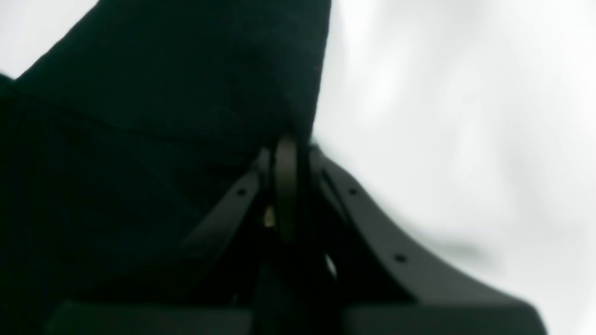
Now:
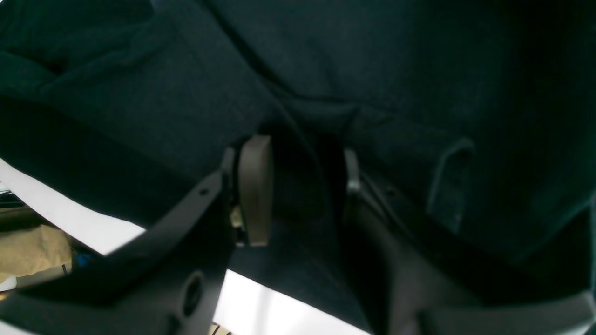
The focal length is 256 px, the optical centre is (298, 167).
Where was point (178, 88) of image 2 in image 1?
out of view
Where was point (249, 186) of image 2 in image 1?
moved
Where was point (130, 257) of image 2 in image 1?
on the gripper
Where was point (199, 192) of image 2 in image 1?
on the gripper
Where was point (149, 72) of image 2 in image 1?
out of view
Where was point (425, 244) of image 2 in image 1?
on the gripper
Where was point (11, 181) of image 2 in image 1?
out of view
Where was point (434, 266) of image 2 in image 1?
on the gripper
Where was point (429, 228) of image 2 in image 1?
on the gripper
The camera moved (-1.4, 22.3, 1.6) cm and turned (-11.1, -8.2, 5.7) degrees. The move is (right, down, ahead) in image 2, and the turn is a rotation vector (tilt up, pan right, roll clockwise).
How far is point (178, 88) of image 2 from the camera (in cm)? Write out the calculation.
Match in image 1: out of view, so can't triangulate
Estimated depth ≈ 14.7 cm
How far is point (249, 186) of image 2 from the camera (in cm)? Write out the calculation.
Match in image 1: it moved, so can't triangulate
Estimated depth ≈ 9.1 cm
